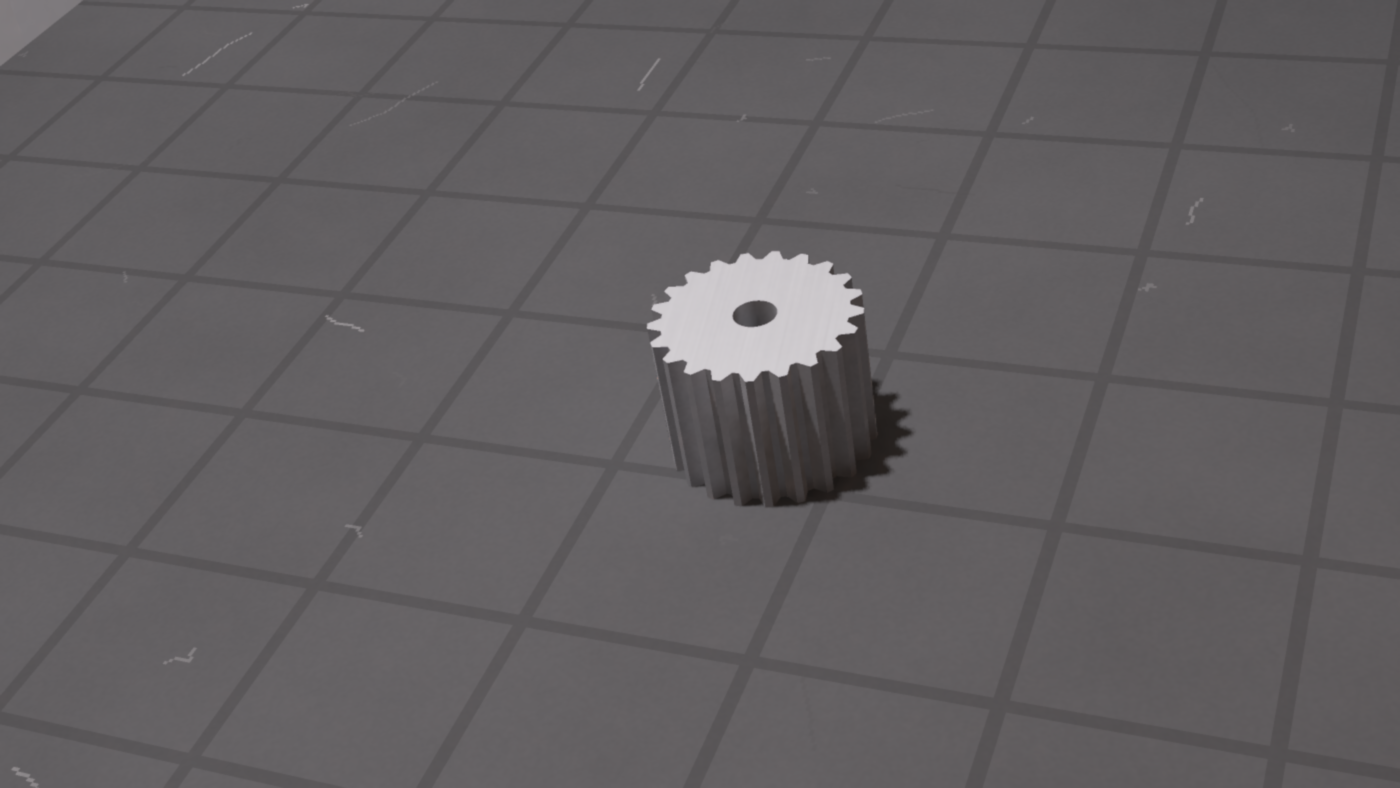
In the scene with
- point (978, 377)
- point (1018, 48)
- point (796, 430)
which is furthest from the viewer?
point (1018, 48)

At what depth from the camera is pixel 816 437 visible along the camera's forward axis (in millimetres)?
239

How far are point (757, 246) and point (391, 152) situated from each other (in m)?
0.080

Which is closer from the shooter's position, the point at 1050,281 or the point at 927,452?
the point at 927,452

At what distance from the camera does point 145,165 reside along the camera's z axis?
0.343 meters

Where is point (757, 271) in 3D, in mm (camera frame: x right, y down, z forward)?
(8, -17, 249)

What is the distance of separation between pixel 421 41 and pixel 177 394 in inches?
4.44

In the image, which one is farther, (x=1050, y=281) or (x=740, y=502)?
(x=1050, y=281)

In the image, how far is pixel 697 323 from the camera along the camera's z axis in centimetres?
24.2

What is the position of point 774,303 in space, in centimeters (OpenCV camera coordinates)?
(1.0, -1.2, 24.3)

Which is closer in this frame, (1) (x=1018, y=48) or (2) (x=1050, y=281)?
(2) (x=1050, y=281)

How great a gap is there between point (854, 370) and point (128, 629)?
0.334 feet

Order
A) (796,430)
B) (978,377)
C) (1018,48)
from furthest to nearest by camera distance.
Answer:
(1018,48), (978,377), (796,430)

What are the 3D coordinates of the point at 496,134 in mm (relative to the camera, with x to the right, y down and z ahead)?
(-37, -47, 334)

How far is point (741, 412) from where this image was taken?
23.6 centimetres

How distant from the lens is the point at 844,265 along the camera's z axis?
0.285m

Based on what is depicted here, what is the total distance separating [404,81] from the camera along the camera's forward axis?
35.5 cm

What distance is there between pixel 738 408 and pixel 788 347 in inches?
0.40

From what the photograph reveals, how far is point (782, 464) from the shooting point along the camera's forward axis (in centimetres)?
24.1

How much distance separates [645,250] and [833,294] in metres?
0.061

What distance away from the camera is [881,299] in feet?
0.908

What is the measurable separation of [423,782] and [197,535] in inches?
2.43

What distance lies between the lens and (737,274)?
0.818ft
